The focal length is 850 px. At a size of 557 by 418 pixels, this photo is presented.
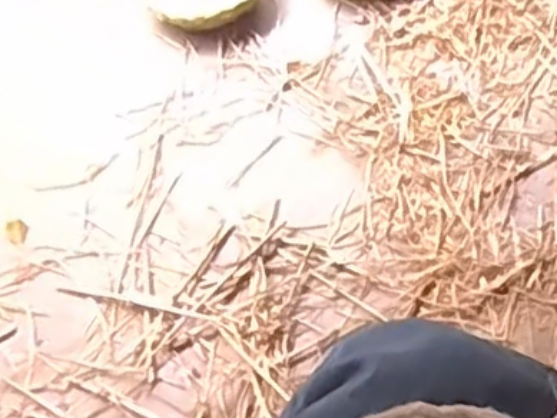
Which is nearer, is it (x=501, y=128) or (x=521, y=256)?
(x=521, y=256)

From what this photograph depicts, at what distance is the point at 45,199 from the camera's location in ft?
3.670

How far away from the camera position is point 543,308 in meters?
0.930

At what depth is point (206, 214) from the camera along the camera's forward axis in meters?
1.078

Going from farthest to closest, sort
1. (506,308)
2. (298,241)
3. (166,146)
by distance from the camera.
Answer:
(166,146)
(298,241)
(506,308)

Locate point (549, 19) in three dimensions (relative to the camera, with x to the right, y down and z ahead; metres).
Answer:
(0.389, -0.271, 1.206)

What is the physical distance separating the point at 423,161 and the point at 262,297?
27.5cm

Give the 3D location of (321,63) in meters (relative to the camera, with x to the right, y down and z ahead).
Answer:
(0.063, -0.205, 1.215)

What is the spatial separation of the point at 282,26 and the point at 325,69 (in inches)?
4.49

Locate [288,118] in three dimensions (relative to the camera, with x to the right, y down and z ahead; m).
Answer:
(0.016, -0.121, 1.154)

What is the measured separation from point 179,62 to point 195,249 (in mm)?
338

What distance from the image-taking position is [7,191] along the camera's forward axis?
113.1cm

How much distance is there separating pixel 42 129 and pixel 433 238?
0.557 meters

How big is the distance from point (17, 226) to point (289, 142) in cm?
36.1

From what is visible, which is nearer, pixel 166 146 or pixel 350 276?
pixel 350 276

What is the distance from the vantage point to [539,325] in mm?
919

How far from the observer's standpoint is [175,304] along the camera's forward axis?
39.39 inches

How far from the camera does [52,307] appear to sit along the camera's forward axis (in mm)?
1038

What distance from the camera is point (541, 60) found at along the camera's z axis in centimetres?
116.2

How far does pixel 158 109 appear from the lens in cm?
120.8

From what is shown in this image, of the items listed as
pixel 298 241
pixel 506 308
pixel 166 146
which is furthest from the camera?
pixel 166 146

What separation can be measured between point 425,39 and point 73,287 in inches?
23.18

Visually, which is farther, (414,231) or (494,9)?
(494,9)
